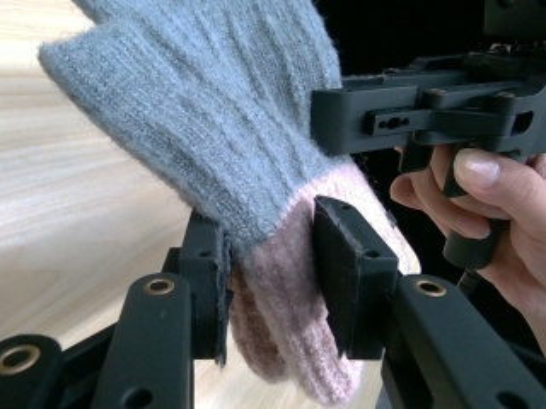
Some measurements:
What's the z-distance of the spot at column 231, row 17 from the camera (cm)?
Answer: ~11.4 cm
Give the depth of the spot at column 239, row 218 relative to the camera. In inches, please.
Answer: ~3.5 in
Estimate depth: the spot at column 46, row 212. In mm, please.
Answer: ~207 mm
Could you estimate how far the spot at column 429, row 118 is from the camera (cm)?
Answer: ~14.6 cm
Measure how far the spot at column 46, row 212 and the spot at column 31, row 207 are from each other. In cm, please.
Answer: ~0.9 cm
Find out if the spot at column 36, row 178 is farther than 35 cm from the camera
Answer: nope
